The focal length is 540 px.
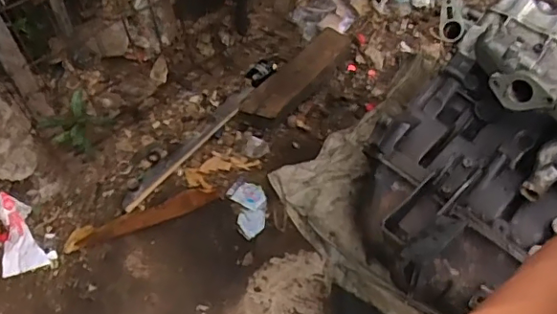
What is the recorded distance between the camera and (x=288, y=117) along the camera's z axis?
5.709 ft

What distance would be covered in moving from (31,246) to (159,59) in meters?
0.651

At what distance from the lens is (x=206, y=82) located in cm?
174.5

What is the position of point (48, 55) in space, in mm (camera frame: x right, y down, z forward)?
(-643, -285, 1501)

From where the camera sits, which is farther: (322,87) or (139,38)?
(322,87)

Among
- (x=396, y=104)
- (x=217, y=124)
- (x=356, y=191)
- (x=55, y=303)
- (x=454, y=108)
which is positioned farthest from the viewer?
(x=217, y=124)

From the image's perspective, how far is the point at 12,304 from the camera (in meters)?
1.438

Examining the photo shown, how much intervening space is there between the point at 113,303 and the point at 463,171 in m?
1.014

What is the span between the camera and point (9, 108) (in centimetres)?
150.6

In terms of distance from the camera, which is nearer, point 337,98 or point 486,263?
point 486,263

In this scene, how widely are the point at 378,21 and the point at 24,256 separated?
138.5 cm

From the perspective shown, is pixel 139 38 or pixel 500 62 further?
pixel 139 38

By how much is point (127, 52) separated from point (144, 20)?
114 millimetres

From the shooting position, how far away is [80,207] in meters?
1.536

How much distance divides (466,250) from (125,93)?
46.78 inches

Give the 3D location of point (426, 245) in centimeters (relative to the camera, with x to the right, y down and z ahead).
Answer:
(18.2, 10.9, 66.0)

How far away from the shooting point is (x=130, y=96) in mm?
1660

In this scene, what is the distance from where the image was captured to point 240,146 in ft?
5.500

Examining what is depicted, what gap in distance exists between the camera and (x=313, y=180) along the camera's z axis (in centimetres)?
100.7

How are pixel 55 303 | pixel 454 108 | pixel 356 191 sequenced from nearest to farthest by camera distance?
pixel 454 108
pixel 356 191
pixel 55 303

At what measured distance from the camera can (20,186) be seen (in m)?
1.552

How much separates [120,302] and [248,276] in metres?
0.343

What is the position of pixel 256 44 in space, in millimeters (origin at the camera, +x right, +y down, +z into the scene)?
(-76, -380, 1816)
